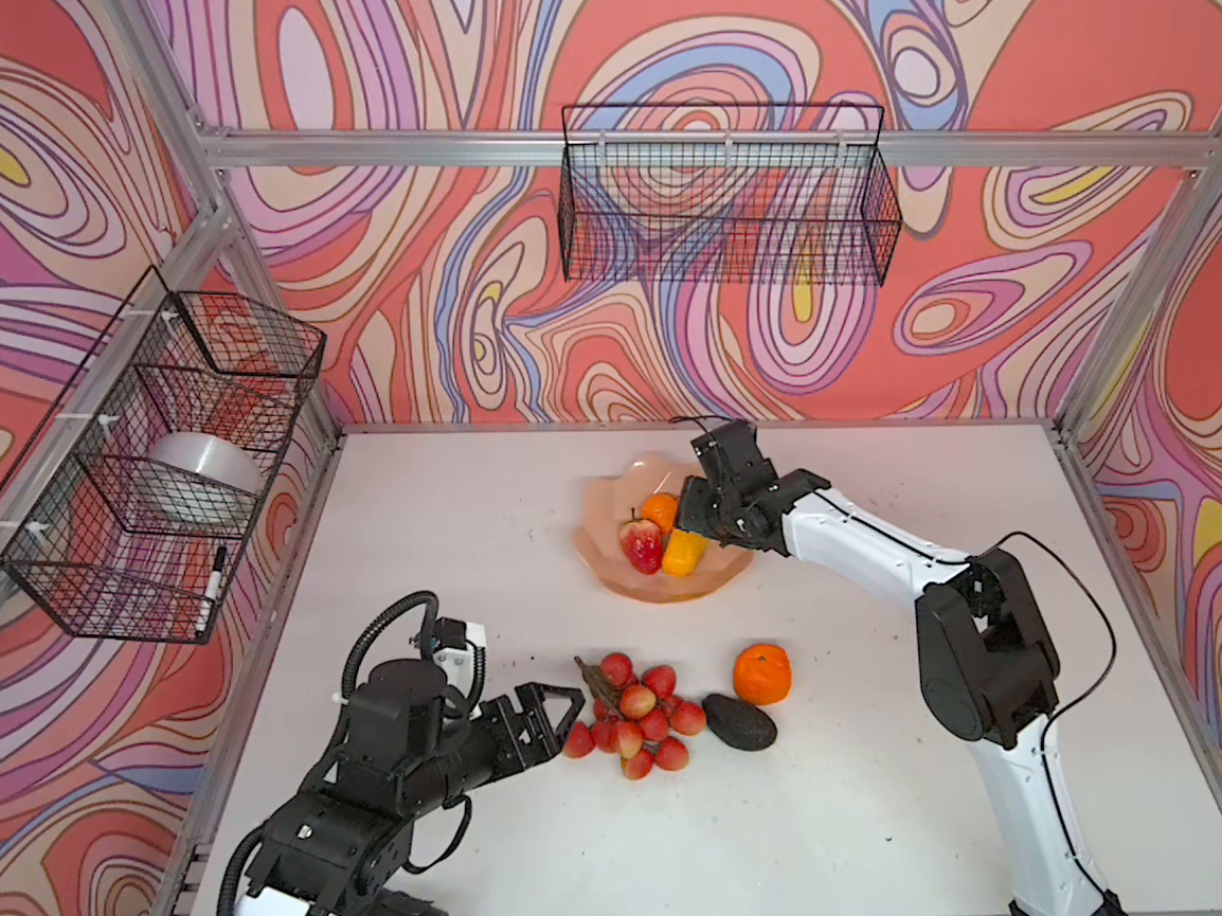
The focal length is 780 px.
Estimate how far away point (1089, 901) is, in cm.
64.8
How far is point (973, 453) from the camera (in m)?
1.24
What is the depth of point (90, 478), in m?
0.70
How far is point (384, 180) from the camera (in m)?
0.97
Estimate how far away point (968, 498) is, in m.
1.15
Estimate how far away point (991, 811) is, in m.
0.66
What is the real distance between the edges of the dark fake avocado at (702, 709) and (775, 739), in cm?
8.7
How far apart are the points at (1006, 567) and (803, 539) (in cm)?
18.4
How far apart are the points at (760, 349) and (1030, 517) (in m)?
0.46
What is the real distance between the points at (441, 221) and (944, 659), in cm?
82.3
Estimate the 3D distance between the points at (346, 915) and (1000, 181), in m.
1.05
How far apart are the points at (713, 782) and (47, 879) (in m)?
0.64
